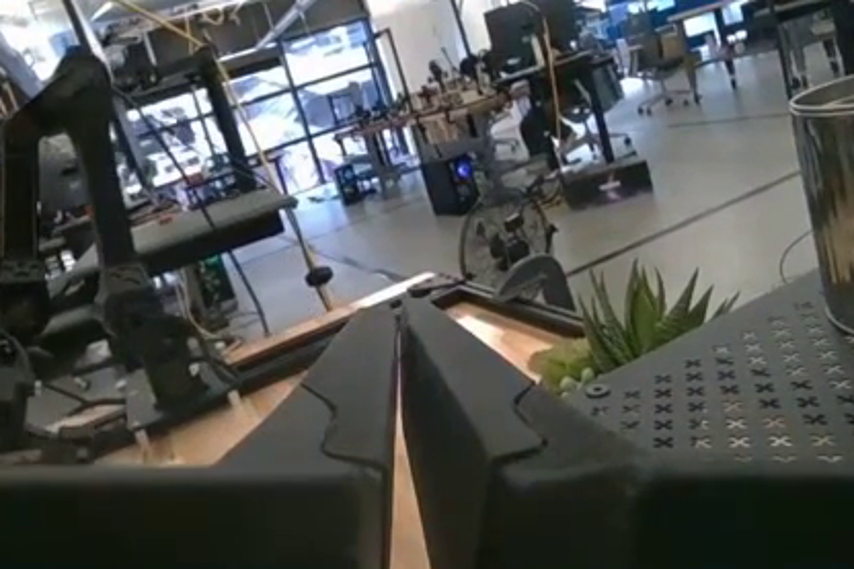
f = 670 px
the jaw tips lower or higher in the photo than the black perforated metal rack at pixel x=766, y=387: Higher.
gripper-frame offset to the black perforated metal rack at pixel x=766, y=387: Right by 14.8 cm, down by 8.9 cm, forward by 10.9 cm.
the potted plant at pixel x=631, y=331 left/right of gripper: Right.
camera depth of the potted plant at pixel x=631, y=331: 39.8 cm.
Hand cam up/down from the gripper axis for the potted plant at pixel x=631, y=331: Down.
